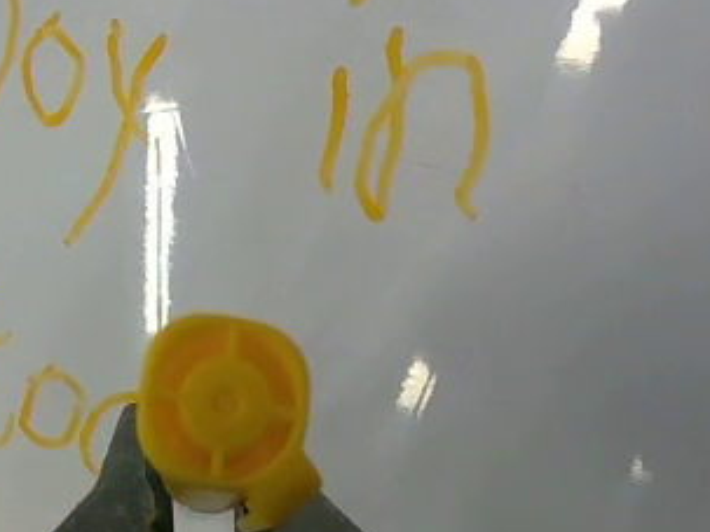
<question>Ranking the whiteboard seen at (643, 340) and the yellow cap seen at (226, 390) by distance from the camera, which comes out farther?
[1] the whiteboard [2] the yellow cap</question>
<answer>1</answer>
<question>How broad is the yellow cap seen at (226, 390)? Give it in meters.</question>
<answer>0.014 meters</answer>
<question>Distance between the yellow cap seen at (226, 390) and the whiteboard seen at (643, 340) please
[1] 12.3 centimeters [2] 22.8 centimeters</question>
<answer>1</answer>
